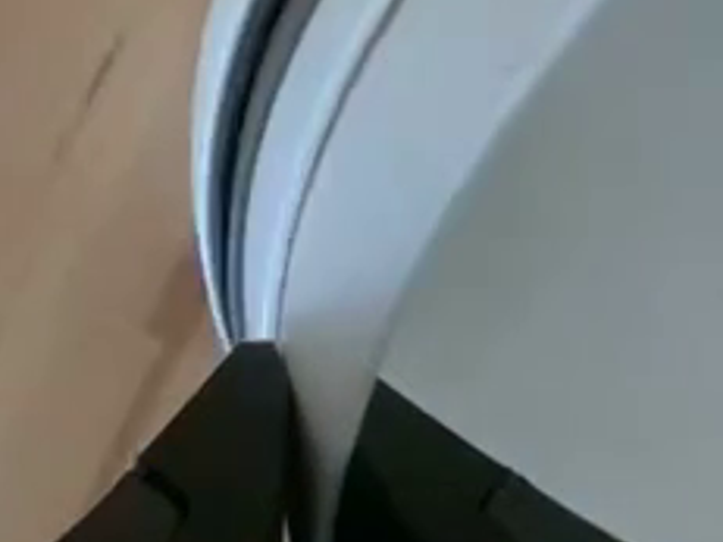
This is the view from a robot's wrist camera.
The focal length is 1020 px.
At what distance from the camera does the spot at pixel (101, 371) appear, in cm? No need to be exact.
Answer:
approx. 22 centimeters
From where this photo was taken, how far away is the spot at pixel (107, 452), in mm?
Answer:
approx. 235 millimeters
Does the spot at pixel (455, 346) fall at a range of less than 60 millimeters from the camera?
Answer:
nope
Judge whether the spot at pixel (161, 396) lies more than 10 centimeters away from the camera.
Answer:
yep
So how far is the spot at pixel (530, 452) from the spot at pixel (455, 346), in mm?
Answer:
approx. 22 millimeters
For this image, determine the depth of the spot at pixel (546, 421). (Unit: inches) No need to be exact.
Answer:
approx. 5 inches
